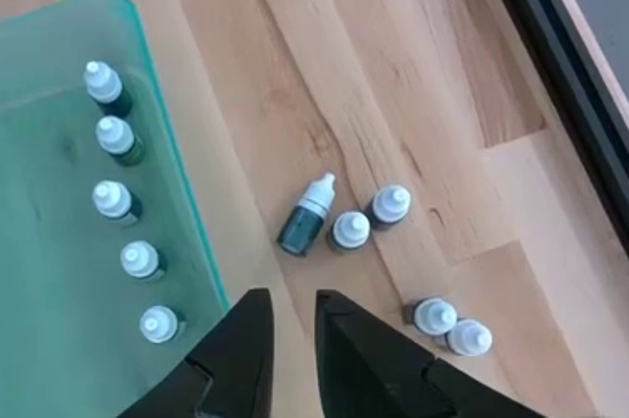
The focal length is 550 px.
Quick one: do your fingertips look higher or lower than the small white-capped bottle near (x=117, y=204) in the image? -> lower
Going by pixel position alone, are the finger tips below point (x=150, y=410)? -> no
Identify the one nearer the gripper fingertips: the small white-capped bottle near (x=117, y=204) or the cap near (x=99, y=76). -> the small white-capped bottle
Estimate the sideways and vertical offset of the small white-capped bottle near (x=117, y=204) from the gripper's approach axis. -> left 7.8 cm, down 3.1 cm
